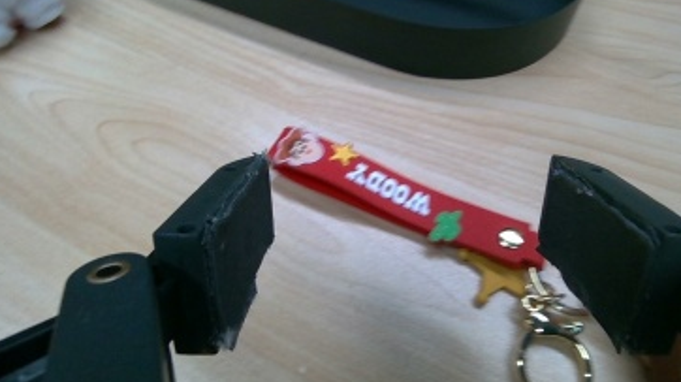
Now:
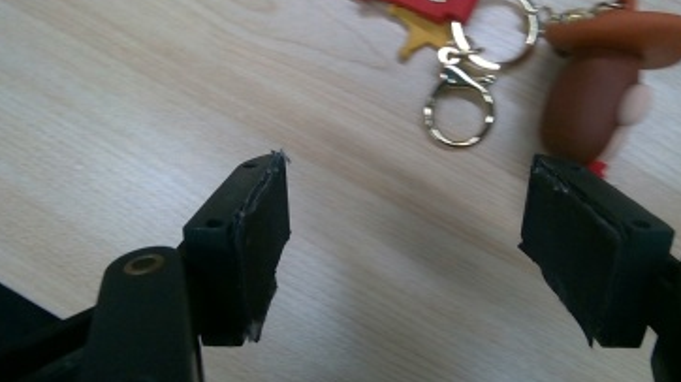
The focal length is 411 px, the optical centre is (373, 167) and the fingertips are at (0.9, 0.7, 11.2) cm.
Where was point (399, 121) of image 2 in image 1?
[486, 376]
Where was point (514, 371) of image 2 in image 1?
out of view
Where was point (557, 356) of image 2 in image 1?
out of view
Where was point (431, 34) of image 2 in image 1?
[506, 279]
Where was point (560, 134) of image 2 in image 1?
out of view
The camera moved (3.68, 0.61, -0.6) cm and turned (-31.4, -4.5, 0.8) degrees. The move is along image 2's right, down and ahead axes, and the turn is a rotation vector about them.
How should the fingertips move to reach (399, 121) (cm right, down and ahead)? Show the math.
Same point in image 1: (486, 376)
Lens distortion: small
Corrected for the turn = (486, 376) rotated by (31.4, 4.5, -0.8) degrees = (509, 135)
Shift in x = 509 - 399 = 110 px
Pixels from centre = 509 - 373 = 136 px
Depth = (focal length × move right - pixels from centre × move ahead) / shift = (411 × 3.68 - 136 × (-0.6)) / 110 = (1512.48 - (-81.6)) / 110 = 1594.08 / 110 = 14.5 cm
Right of the camera = (x - centre x) × depth / focal length = (399 - 373) × 14.5 / 411 = 0.9 cm
Down from the camera = (y - centre y) × depth / focal length = (121 - 167) × 14.5 / 411 = -1.6 cm
Offset = (right, down, depth) - fingertips = (0.9, -1.6, 14.5) - (0.9, 0.7, 11.2) = (0.0, -2.3, 3.3) cm
Is that point where the fingertips would close? no
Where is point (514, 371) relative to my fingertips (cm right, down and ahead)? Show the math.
Same point in image 1: out of view, so can't triangulate
Depth ≈ 13.5 cm
Right of the camera = (x - centre x) × depth / focal length = (514 - 373) × 13.5 / 411 = 4.6 cm
Down from the camera = (y - centre y) × depth / focal length = (371 - 167) × 13.5 / 411 = 6.7 cm
Offset = (right, down, depth) - fingertips = (4.6, 6.7, 13.5) - (0.9, 0.7, 11.2) = (3.7, 6.0, 2.3) cm
Is that point where the fingertips would close? no
